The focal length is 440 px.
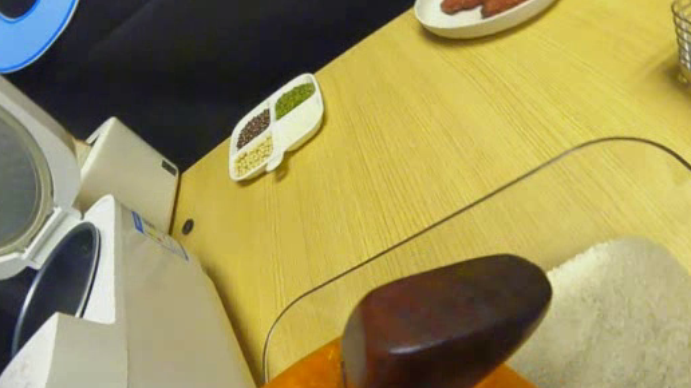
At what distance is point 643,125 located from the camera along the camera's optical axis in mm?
254

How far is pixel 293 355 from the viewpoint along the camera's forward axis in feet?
1.06

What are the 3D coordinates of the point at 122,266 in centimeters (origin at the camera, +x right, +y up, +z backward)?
(-16.0, -6.3, -27.7)

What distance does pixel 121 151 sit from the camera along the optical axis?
56.0 cm

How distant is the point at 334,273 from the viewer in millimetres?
354

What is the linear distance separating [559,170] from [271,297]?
0.27 m

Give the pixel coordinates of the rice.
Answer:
(643, 337)

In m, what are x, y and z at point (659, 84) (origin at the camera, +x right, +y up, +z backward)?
(0.242, 0.090, -0.260)

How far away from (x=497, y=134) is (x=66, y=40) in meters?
0.66

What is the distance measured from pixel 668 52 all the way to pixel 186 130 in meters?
0.71

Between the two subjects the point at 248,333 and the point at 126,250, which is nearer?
the point at 126,250

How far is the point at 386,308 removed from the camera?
0.237 ft

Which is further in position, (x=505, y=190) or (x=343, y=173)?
(x=343, y=173)

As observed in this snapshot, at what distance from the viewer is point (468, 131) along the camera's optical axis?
0.36 metres

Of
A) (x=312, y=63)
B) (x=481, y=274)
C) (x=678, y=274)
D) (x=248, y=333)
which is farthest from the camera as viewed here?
(x=312, y=63)

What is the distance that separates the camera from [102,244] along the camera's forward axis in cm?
30.0

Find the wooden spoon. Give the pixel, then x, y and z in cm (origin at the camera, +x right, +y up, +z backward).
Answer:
[442, 337], at (1.5, -2.7, -6.5)

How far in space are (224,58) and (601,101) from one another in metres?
0.57

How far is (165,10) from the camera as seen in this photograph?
1.895 feet
